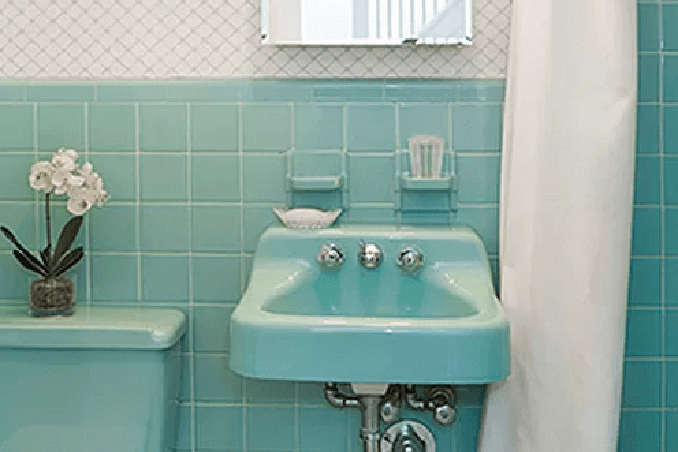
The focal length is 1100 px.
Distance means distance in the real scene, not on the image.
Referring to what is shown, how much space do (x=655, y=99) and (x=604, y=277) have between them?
555 mm

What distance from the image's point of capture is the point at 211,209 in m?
2.35

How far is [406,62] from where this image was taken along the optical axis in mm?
2308

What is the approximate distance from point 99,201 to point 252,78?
41 cm

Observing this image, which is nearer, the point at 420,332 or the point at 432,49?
the point at 420,332

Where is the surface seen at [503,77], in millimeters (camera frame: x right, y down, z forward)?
(347, -314, 2296)

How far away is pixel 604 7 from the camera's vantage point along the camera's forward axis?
1902 millimetres

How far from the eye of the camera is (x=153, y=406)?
7.16ft

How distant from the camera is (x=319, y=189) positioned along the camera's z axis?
233 centimetres

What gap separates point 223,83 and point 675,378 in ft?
3.76

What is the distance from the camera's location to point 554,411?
78.0 inches

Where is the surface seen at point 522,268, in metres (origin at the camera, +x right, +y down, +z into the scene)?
(0.34, 0.08, 2.05)

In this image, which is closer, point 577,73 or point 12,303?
point 577,73

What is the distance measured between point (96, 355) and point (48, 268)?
0.23 meters

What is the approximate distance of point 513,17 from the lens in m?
2.13

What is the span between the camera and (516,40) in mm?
2058

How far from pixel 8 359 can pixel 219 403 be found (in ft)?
1.50

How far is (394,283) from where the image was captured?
221 cm

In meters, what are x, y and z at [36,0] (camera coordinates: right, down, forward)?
(-0.64, -0.48, 2.34)

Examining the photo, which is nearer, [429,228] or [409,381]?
[409,381]

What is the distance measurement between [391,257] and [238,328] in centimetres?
42
